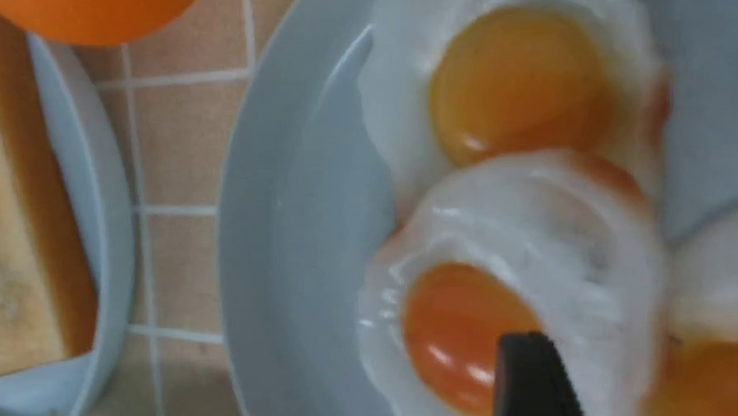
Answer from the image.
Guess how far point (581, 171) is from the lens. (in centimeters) 14.9 centimeters.
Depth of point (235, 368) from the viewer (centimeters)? About 19.5 centimeters from the camera.
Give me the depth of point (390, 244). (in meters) I'd estimate 0.183 meters.
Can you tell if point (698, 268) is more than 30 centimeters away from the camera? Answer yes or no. no
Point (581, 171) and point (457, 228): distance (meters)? Best guess: 0.030 meters.
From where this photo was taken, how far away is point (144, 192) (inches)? It's 9.3 inches away.
